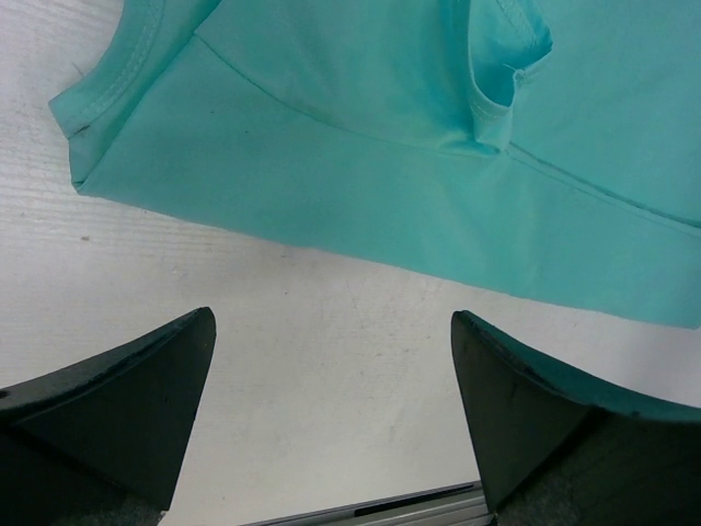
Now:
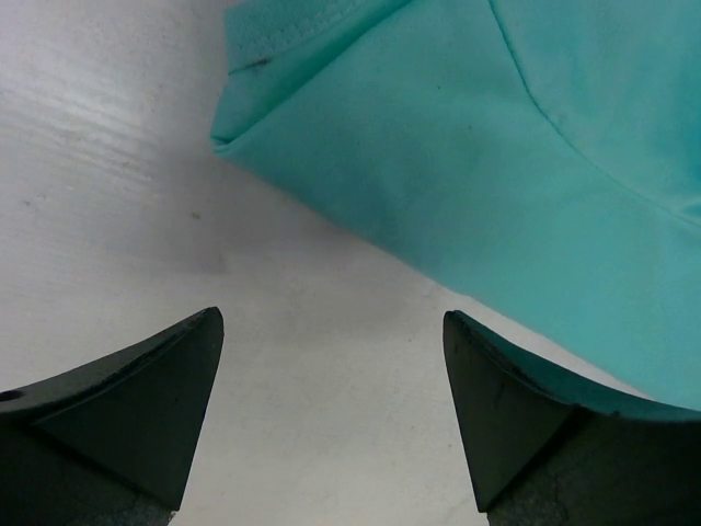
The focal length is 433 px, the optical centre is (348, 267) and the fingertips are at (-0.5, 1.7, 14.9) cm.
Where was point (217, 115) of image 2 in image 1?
[71, 168]
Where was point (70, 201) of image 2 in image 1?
out of view
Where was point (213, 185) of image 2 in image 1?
[89, 215]
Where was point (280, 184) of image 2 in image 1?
[133, 202]
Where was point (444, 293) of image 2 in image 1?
[294, 250]
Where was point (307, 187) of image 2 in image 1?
[152, 200]
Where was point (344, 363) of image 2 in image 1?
[242, 322]
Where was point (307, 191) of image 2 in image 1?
[153, 202]
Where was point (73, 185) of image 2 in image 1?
out of view
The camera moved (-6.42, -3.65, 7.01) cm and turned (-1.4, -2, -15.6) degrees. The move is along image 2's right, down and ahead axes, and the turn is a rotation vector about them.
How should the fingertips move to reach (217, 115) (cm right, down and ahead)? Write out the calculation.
Same point in image 1: (71, 168)
Lens distortion: small
Corrected for the turn = (71, 168) rotated by (1.4, 2, 15.6) degrees = (127, 91)
Shift in x = 127 - 217 = -90 px
Pixels from centre = 127 - 348 = -221 px
Depth = (focal length × move right - pixels from centre × move ahead) / shift = (433 × (-6.42) - (-221) × 7.01) / (-90) = (-2779.86 - (-1549.21)) / (-90) = -1230.65 / (-90) = 13.7 cm
Right of the camera = (x - centre x) × depth / focal length = (217 - 348) × 13.7 / 433 = -4.1 cm
Down from the camera = (y - centre y) × depth / focal length = (115 - 267) × 13.7 / 433 = -4.8 cm
Offset = (right, down, depth) - fingertips = (-4.1, -4.8, 13.7) - (-0.5, 1.7, 14.9) = (-3.6, -6.5, -1.2) cm
Would closing now pinch that exact spot? no
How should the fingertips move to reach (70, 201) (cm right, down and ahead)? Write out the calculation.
Same point in image 1: out of view, so can't triangulate
Depth ≈ 14.2 cm
Right of the camera = (x - centre x) × depth / focal length = (70 - 348) × 14.2 / 433 = -9.1 cm
Down from the camera = (y - centre y) × depth / focal length = (201 - 267) × 14.2 / 433 = -2.2 cm
Offset = (right, down, depth) - fingertips = (-9.1, -2.2, 14.2) - (-0.5, 1.7, 14.9) = (-8.6, -3.9, -0.7) cm
Would closing now pinch that exact spot? no
